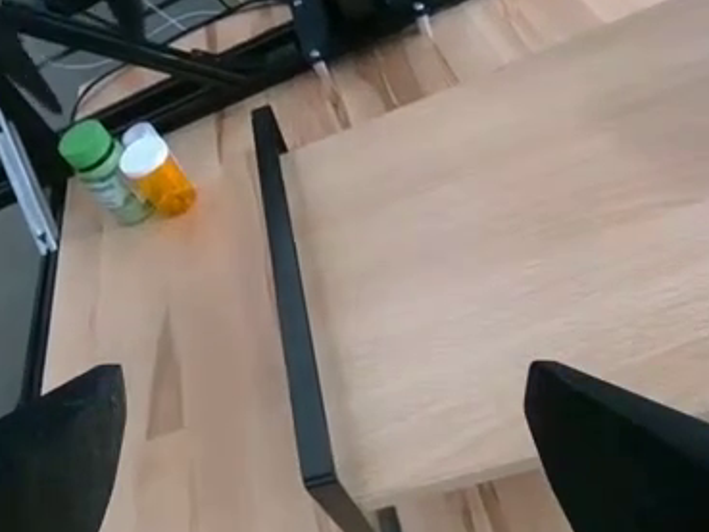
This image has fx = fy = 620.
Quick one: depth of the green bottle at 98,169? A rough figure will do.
From the lens, the green bottle at 98,169 is about 53 centimetres away.
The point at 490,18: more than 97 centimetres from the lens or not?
No.
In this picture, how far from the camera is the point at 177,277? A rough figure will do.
The point at 177,277 has a depth from the camera of 52 centimetres.
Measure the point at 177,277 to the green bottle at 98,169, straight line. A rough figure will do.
As the crow flies, the point at 177,277 to the green bottle at 98,169 is 12 centimetres.
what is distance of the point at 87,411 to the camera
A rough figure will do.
From the lens, the point at 87,411 is about 8 centimetres away.
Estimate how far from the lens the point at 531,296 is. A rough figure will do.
The picture puts the point at 531,296 at a depth of 25 centimetres.
